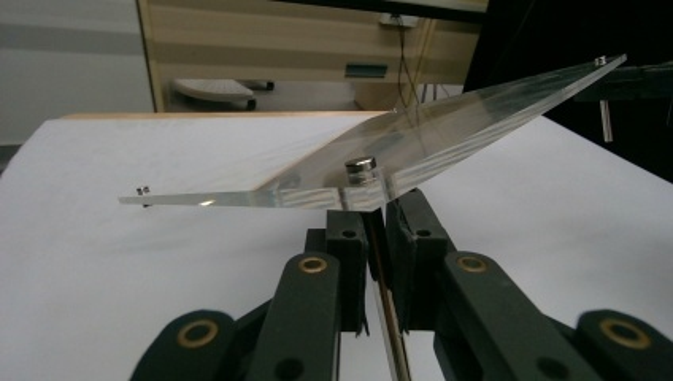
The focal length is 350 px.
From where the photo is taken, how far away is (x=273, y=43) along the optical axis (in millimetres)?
1381

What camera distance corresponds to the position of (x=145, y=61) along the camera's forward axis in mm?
1212

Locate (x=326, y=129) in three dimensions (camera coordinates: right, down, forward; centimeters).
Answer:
(-1.5, -8.6, 48.1)

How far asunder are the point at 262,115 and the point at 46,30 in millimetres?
1008

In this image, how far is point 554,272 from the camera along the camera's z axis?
12.11 inches

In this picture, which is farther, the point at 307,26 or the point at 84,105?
the point at 307,26

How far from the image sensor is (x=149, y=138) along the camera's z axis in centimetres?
39.4

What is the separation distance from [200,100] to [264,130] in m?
1.582

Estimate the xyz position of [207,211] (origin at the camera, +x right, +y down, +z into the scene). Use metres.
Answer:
(-0.116, 0.019, 0.308)

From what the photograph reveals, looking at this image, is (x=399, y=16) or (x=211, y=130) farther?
(x=399, y=16)

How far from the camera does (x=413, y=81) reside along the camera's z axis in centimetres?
170.3

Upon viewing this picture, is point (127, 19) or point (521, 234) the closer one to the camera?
point (521, 234)

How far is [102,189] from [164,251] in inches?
4.10

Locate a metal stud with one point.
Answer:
[361,167]

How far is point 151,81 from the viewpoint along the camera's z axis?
1268mm

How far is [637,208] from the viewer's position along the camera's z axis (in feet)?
1.400

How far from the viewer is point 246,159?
387 mm

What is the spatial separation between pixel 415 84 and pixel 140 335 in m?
1.711
